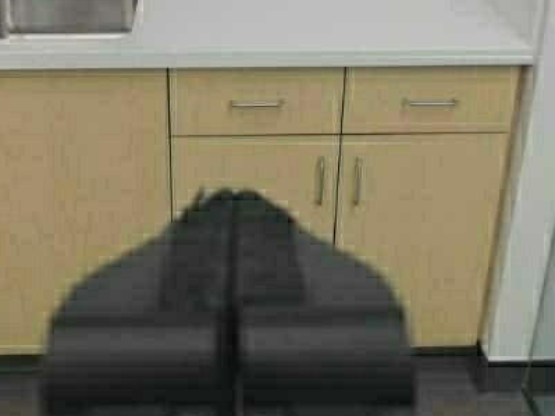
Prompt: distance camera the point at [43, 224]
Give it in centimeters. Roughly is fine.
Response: Approx. 175 centimeters

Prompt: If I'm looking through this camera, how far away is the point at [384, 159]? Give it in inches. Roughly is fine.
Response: Approx. 68 inches

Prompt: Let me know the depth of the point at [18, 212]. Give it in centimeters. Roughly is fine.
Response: Approx. 173 centimeters

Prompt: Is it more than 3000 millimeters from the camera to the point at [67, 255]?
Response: No

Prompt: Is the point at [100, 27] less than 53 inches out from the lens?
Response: No

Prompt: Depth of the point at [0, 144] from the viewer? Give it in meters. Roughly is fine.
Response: Approx. 1.66 meters

